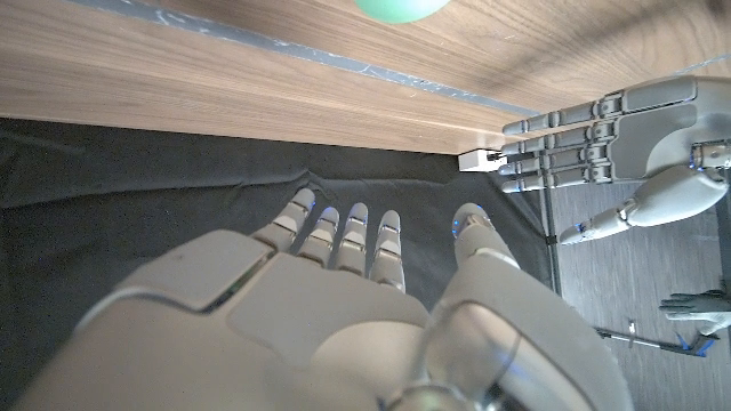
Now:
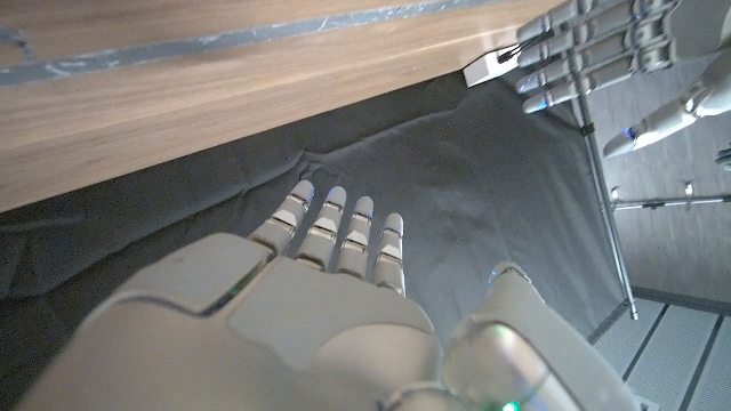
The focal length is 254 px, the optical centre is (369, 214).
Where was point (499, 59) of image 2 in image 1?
[488, 157]
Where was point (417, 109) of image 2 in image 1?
[414, 172]
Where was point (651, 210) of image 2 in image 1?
[600, 338]
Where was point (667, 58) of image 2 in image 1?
[609, 176]
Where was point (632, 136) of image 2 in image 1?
[581, 230]
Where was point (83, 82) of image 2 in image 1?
[173, 35]
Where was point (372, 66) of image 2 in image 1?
[388, 120]
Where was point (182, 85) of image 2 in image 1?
[240, 69]
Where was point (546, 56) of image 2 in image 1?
[523, 151]
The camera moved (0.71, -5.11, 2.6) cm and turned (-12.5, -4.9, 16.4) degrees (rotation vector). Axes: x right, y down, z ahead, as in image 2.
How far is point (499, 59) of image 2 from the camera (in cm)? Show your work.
In image 1: (488, 157)
Lens distortion: small, but non-square pixels can throw off triangulation
Estimated depth: about 62.4 cm
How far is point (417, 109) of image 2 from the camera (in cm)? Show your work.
In image 1: (414, 172)
Lens distortion: small, but non-square pixels can throw off triangulation
Estimated depth: about 59.2 cm
